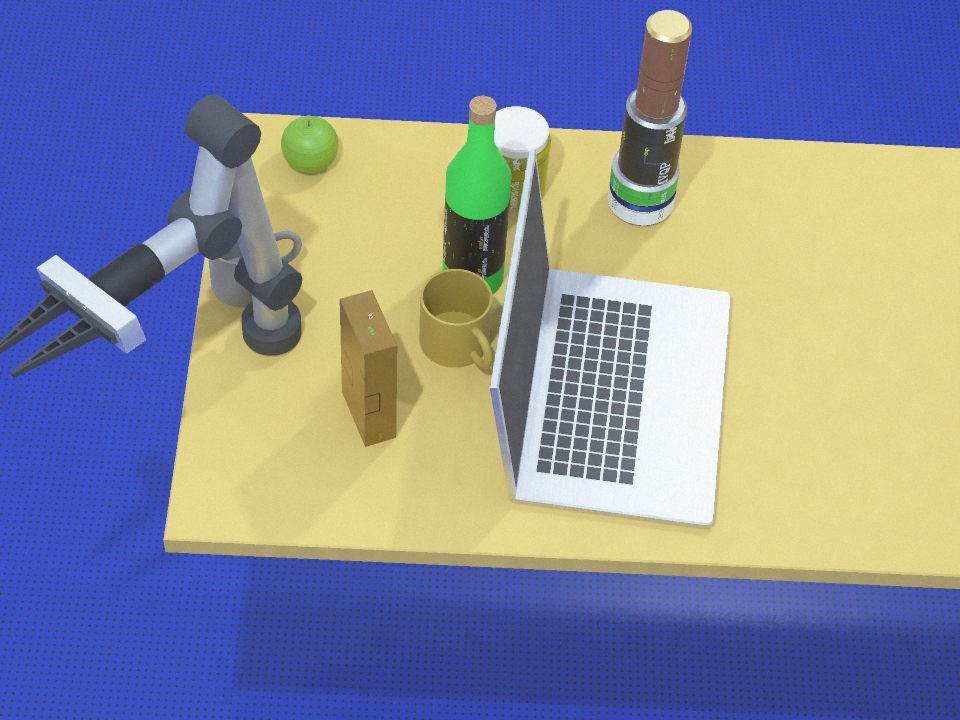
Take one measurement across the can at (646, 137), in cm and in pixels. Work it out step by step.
Actual size ~ 7.3 cm
Edge pixels: (622, 134), (681, 143)
Size in pixels = sqrt((681 - 622)**2 + (143 - 134)**2) = 60 px
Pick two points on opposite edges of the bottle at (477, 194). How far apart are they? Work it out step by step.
Actual size ~ 7.4 cm
Edge pixels: (445, 193), (509, 196)
Size in pixels = sqrt((509 - 445)**2 + (196 - 193)**2) = 64 px
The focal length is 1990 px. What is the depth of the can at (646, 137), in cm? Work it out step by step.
Depth = focal length * actual size / size in pixels = 1990 * 7.3 / 60 = 242.1 cm
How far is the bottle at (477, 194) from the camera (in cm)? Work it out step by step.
Depth = focal length * actual size / size in pixels = 1990 * 7.4 / 64 = 230.1 cm
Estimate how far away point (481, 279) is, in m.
2.350
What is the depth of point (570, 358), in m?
2.372
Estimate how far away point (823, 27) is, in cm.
383.1
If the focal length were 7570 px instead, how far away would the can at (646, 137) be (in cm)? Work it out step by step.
Depth = focal length * actual size / size in pixels = 7570 * 7.3 / 60 = 921.0 cm
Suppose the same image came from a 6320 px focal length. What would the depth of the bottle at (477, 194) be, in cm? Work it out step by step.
Depth = focal length * actual size / size in pixels = 6320 * 7.4 / 64 = 730.8 cm
